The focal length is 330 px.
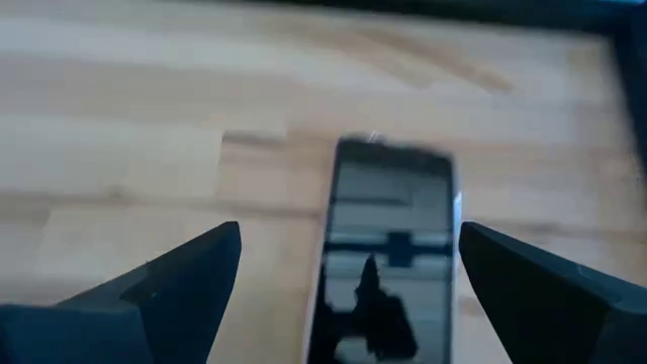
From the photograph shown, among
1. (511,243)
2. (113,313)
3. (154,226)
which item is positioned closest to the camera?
(113,313)

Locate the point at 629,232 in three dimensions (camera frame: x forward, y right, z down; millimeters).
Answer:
(200, 189, 31)

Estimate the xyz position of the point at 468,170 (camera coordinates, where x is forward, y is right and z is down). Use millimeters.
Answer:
(203, 91, -7)

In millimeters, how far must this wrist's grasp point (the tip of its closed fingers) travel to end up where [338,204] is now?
80

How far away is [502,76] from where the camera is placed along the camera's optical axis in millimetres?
227

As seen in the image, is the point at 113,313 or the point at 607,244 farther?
the point at 607,244

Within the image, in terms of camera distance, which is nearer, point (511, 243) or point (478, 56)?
point (511, 243)

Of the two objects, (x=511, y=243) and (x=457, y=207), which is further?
(x=457, y=207)

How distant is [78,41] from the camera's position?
0.678 ft

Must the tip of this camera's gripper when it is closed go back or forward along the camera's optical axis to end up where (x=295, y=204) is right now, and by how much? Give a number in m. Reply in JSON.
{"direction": "forward", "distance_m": 0.079}

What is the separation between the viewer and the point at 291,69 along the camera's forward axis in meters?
0.214

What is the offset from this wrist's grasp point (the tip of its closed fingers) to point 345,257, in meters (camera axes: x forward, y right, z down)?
(0.071, 0.002, 0.023)

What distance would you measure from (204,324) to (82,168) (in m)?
0.155

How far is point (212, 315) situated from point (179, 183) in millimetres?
120

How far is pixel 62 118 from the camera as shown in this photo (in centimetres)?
19.1

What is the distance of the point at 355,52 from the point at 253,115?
8.3cm

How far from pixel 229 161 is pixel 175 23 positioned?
0.350 ft

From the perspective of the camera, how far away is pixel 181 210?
0.595 ft

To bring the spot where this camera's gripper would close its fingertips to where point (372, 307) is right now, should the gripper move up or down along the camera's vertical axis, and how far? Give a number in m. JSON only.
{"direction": "down", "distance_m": 0.048}

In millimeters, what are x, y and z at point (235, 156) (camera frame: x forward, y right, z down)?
(193, -52, -15)

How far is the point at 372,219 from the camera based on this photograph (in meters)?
0.188

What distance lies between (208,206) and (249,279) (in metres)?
0.046

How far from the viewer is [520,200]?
0.656 ft

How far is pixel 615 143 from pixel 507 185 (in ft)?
0.289

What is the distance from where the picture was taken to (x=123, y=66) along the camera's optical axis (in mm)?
205

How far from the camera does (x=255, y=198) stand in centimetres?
18.7

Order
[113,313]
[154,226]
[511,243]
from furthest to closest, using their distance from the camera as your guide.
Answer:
1. [154,226]
2. [511,243]
3. [113,313]
